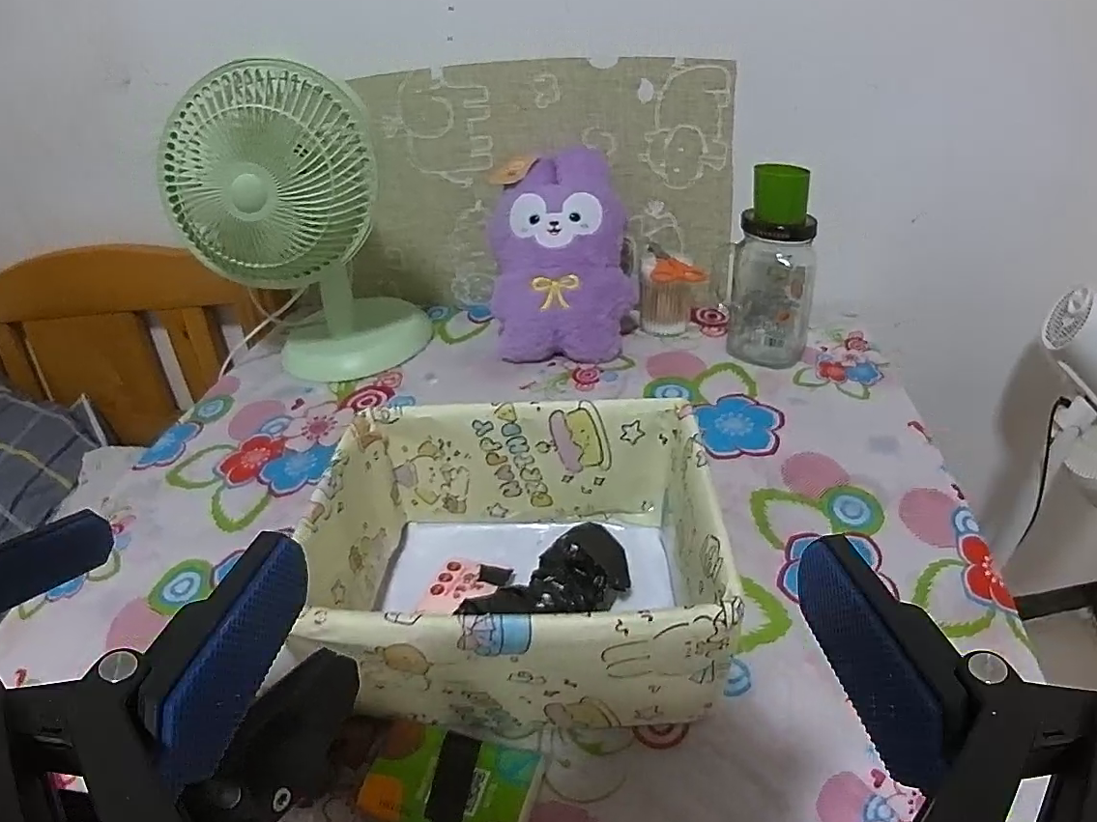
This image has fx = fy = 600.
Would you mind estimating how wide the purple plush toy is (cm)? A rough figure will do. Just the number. 12
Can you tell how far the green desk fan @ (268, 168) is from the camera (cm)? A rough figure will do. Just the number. 43
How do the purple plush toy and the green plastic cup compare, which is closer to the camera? green plastic cup
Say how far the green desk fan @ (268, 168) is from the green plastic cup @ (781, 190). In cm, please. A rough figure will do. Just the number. 44
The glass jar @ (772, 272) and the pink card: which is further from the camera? glass jar
